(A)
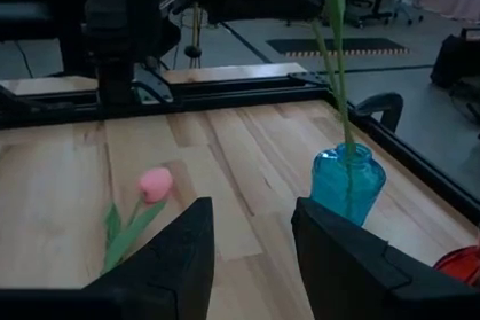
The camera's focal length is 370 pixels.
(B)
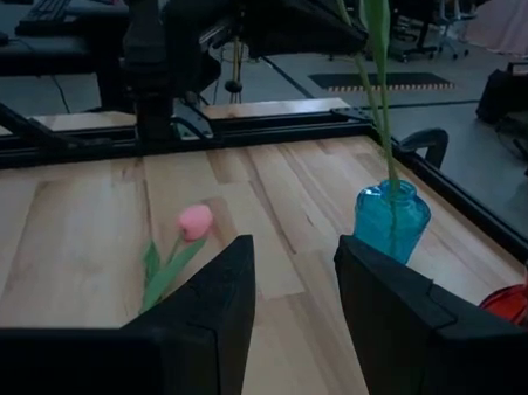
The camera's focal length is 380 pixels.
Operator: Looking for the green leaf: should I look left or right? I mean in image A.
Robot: Left.
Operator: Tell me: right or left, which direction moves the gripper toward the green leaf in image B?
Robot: Left.
